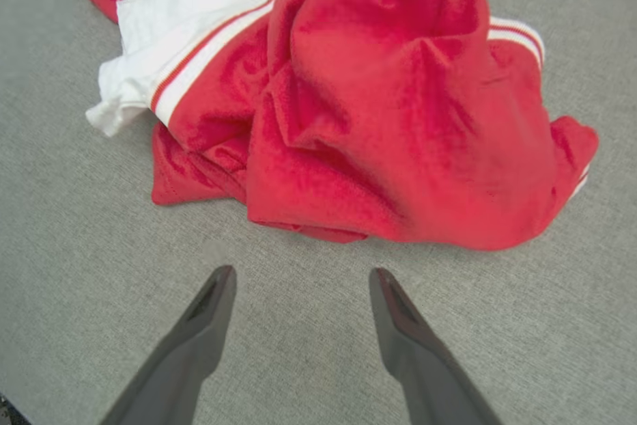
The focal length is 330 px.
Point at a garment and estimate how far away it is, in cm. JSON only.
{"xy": [349, 110], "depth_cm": 11.2}
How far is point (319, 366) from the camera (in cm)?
17.4
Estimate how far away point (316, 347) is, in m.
0.175
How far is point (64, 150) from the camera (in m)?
0.222
